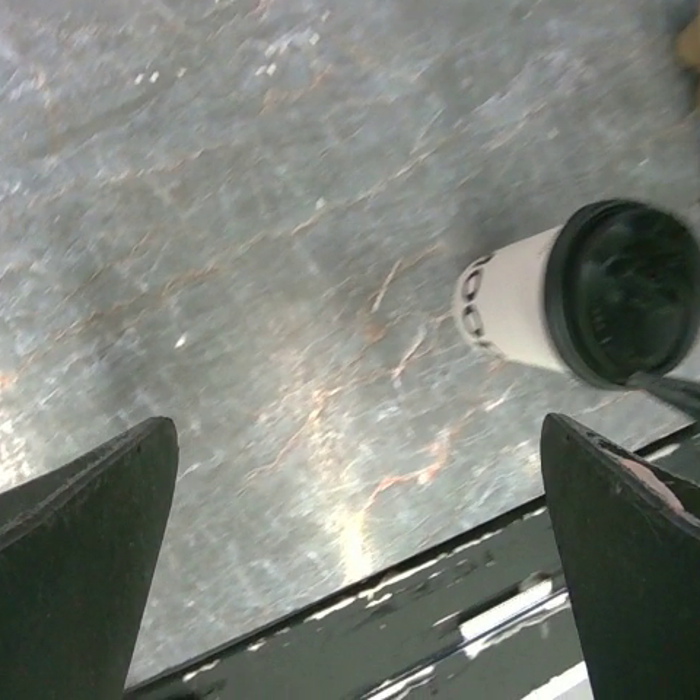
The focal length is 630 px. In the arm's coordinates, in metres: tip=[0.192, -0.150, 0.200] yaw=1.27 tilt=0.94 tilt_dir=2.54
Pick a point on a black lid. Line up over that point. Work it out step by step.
Black lid: pixel (626, 276)
Going straight down, the gripper lands at: (220, 389)
Error right in the picture: about 0.159 m
Error up in the picture: about 0.051 m
Picture right, in the arm's axes = (cos(yaw), sin(yaw)) = (cos(1.27), sin(1.27)) = (0.296, 0.955)
Picture up, in the arm's axes = (-sin(yaw), cos(yaw)) = (-0.955, 0.296)
Move = error right * picture right + error up * picture up = 0.159 * (0.296, 0.955) + 0.051 * (-0.955, 0.296) = (-0.002, 0.167) m
New position = tip + move = (0.192, -0.150) + (-0.002, 0.167) = (0.190, 0.017) m
Distance to move = sqrt((-0.002)^2 + 0.167^2) = 0.167 m
Lined up before the move (within 0.02 m)? 0.167 >= 0.02, so no
